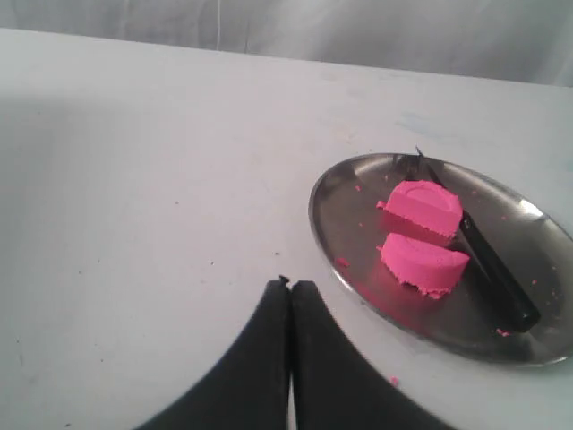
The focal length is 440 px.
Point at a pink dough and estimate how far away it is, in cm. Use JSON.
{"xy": [432, 268], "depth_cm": 34.3}
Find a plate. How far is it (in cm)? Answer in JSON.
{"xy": [534, 246], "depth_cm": 43.1}
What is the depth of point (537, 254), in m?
0.42
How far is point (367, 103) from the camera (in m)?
0.65
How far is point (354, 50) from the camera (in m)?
0.82
